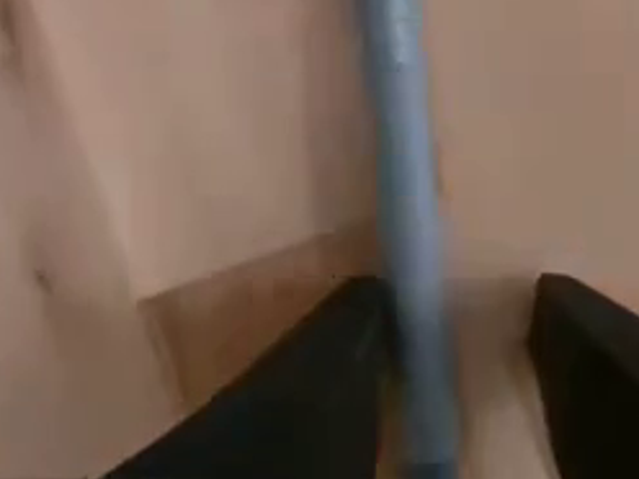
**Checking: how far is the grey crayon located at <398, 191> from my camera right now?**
106 mm

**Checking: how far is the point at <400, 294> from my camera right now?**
107 mm

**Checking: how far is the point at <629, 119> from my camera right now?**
104 mm

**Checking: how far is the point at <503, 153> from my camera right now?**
107 mm

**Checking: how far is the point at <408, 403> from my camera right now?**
108 mm

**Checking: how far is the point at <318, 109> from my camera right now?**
109 mm

